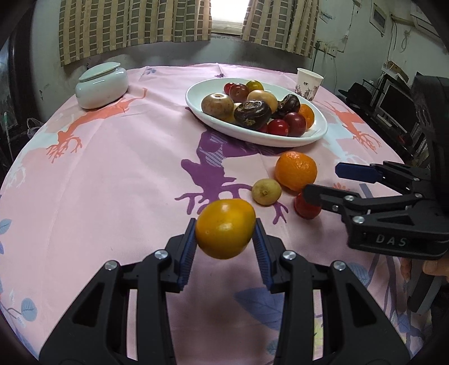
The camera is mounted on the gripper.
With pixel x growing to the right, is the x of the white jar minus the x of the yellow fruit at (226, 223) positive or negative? Negative
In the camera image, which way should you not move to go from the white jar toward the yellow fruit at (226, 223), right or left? Left
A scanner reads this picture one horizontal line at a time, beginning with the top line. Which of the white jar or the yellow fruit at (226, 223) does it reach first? The white jar
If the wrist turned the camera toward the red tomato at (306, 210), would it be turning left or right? Right
